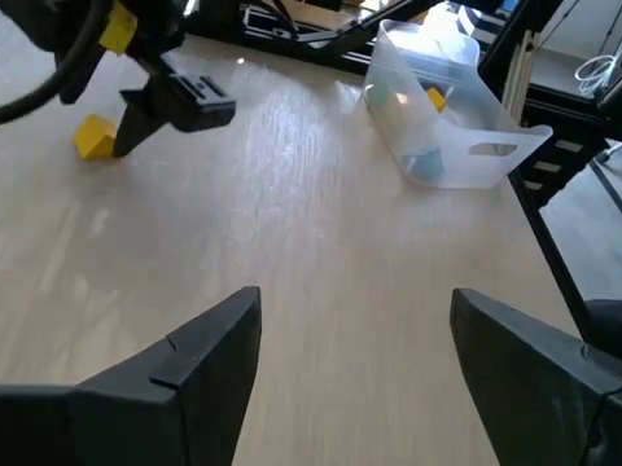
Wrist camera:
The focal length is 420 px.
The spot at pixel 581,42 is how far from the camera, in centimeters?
274.6
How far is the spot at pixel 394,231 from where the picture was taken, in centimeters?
38.7
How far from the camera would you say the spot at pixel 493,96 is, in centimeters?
49.2
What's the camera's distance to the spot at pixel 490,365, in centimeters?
8.5
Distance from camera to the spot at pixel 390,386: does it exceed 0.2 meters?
Yes
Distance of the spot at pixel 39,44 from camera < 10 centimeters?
No
